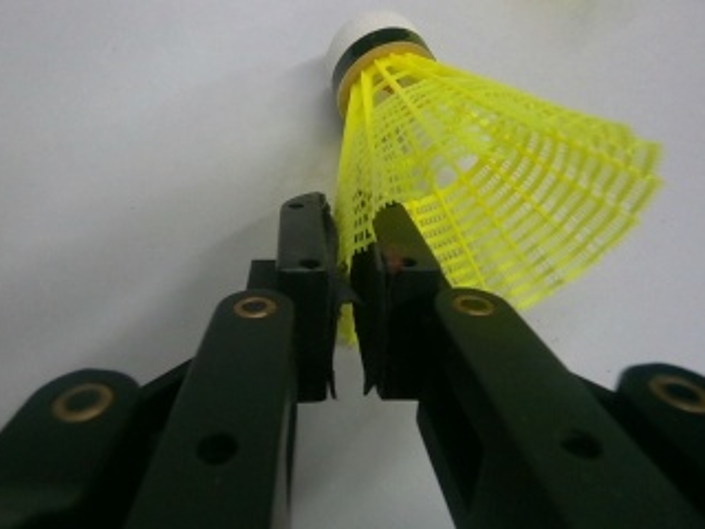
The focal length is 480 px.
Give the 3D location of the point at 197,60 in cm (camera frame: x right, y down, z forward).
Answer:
(-4.3, -5.7, 12.9)

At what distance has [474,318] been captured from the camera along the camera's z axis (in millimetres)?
77

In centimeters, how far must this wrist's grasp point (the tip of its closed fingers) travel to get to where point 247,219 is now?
2.4

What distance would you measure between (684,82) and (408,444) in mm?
174

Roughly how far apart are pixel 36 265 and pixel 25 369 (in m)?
0.022

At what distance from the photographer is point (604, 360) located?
0.132 meters

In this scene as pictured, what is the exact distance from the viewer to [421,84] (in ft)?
0.343

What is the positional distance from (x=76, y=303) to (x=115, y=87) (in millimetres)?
59

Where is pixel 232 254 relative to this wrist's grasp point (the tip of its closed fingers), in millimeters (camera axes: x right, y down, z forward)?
(-24, 2, 4)

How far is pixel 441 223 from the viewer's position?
0.389 ft

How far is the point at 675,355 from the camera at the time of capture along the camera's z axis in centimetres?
13.9

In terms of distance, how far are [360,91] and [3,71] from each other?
0.089 meters

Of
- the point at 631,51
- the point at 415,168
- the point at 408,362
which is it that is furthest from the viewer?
the point at 631,51

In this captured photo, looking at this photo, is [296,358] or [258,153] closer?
[296,358]

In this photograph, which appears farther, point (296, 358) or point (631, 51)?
point (631, 51)

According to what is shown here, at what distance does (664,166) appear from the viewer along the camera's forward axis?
167 mm

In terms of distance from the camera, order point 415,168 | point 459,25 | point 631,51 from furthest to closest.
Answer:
point 631,51
point 459,25
point 415,168

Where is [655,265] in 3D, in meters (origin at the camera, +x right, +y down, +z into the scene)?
(0.090, 0.000, 0.149)

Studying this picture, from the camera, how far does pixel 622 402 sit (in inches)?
2.59

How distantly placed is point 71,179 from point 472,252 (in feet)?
0.312

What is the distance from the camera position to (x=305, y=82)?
137 millimetres

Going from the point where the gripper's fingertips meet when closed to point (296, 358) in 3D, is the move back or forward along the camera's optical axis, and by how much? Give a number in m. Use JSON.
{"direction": "back", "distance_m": 0.033}

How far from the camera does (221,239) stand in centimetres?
11.2

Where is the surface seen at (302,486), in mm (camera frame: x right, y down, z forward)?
(-10, 46, 98)

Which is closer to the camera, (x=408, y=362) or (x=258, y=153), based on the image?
(x=408, y=362)

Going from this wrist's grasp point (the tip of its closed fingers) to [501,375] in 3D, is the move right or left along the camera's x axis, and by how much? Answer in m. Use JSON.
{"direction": "right", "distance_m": 0.024}
